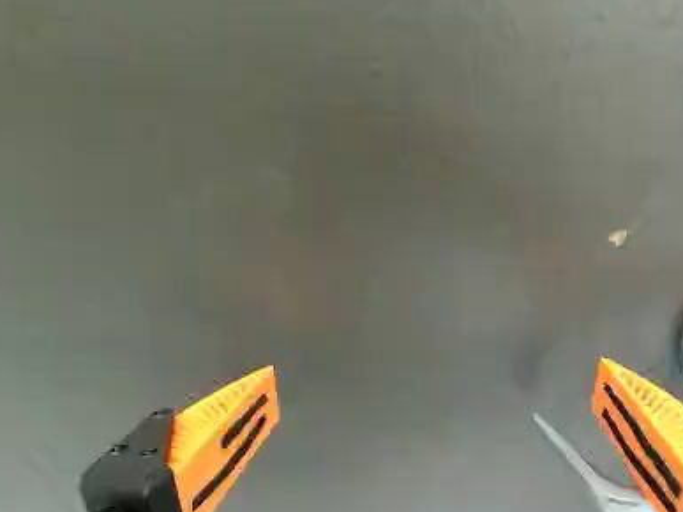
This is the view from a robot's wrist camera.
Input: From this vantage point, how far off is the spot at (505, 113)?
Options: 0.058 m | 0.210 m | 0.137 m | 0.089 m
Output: 0.137 m
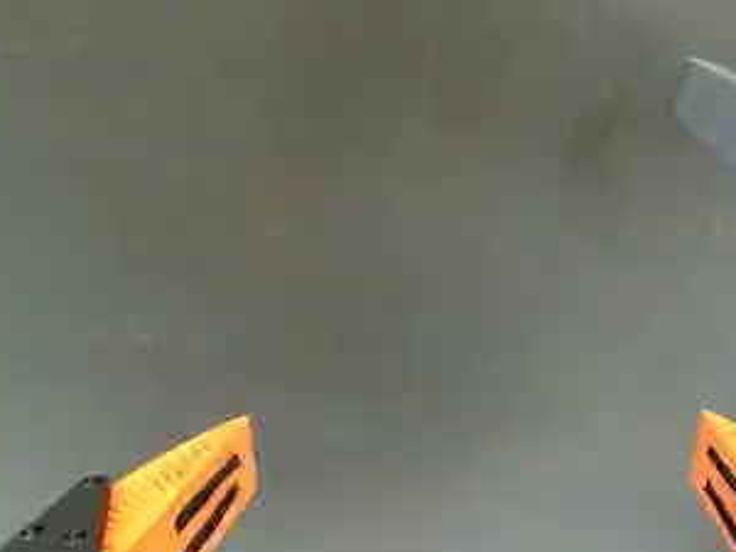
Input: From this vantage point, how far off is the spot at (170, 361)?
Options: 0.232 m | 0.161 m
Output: 0.232 m
